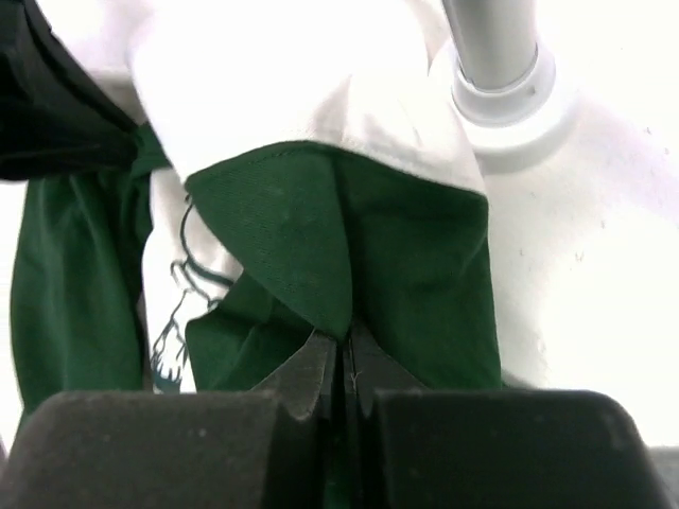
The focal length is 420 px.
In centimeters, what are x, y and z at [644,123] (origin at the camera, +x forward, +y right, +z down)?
(15.5, 11.3, -5.0)

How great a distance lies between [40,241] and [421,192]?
0.265m

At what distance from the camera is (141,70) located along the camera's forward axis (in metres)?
0.169

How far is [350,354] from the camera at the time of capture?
0.104 meters

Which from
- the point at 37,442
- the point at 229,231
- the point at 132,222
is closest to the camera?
the point at 37,442

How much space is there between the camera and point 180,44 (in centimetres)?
16.7

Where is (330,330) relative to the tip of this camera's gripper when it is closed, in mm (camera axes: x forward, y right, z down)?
(-27, -2, -2)

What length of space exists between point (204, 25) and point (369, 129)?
0.088 metres

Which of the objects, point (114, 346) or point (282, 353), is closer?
point (282, 353)

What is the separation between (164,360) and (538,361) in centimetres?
18.1

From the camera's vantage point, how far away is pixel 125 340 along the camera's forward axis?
0.236 m

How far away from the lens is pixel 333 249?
0.132 m

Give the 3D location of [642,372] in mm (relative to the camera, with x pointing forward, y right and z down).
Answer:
(150, 108, 42)

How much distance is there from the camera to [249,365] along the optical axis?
159 mm

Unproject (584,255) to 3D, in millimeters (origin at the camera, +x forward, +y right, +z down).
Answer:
(161, 93, -1)

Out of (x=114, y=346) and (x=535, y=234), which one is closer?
(x=535, y=234)

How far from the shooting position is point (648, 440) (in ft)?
0.485

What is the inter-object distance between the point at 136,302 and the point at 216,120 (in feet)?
0.467

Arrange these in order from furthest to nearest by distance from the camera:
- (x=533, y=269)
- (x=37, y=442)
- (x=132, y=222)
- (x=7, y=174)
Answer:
1. (x=132, y=222)
2. (x=7, y=174)
3. (x=533, y=269)
4. (x=37, y=442)

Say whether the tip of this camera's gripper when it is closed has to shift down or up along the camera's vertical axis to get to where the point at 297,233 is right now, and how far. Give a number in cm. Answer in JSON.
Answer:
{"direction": "up", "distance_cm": 3.1}

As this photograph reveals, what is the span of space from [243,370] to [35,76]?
0.489ft

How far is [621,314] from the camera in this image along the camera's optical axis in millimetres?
154

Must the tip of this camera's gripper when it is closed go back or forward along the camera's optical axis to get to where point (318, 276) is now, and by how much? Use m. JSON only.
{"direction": "back", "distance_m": 0.019}

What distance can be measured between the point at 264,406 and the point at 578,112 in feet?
0.585

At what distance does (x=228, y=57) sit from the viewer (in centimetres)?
16.4

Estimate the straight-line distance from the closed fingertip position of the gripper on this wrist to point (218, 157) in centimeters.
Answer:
7.5

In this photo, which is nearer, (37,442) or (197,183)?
(37,442)
